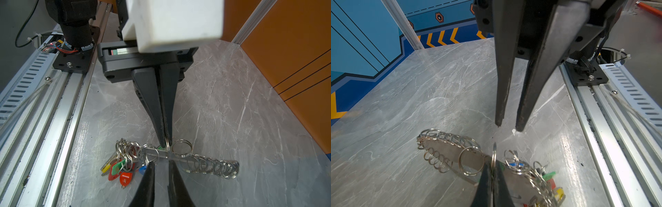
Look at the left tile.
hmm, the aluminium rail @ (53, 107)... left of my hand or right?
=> left
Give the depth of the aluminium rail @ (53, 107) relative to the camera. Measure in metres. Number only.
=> 0.230
